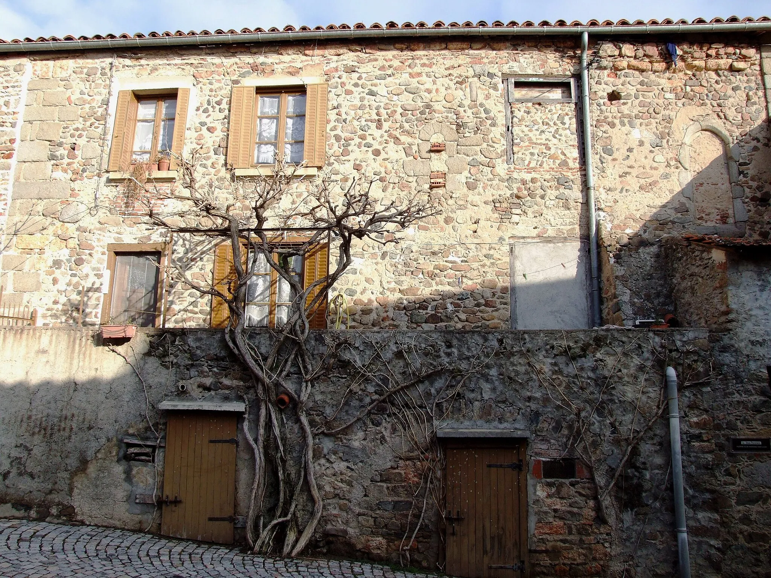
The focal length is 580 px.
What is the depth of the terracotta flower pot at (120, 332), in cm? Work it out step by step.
Edges: (101, 331), (135, 331)
Real span ~ 37.4 cm
Span in the image = 135 - 101 = 34 px
Distance = focal length * real span / span in the image = 580 * 37.4 / 34 = 638.0 cm
